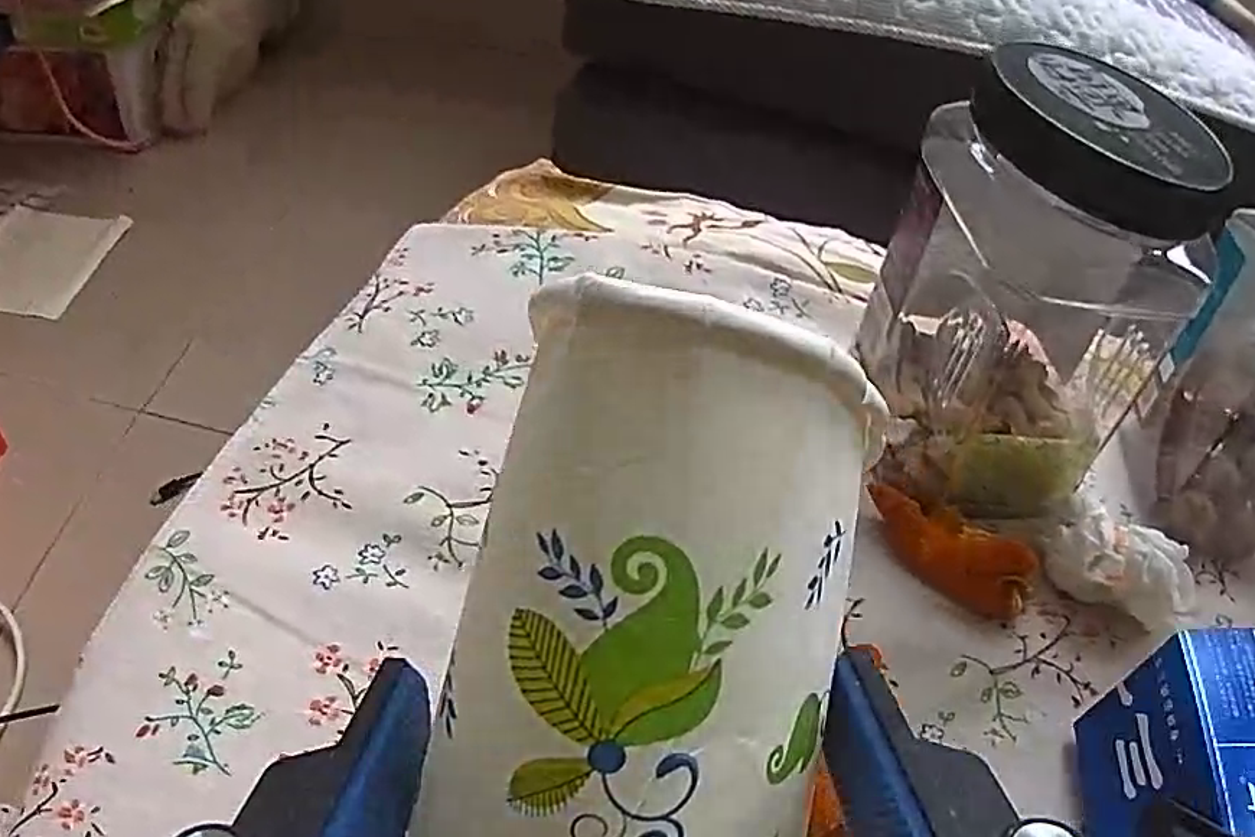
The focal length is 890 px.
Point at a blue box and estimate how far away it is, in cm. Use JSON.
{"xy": [1192, 725], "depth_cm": 22.1}
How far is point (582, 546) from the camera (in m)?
0.088
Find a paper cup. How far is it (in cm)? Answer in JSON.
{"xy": [608, 829], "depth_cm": 8.6}
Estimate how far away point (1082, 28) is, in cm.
46.9
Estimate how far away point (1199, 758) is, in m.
0.214
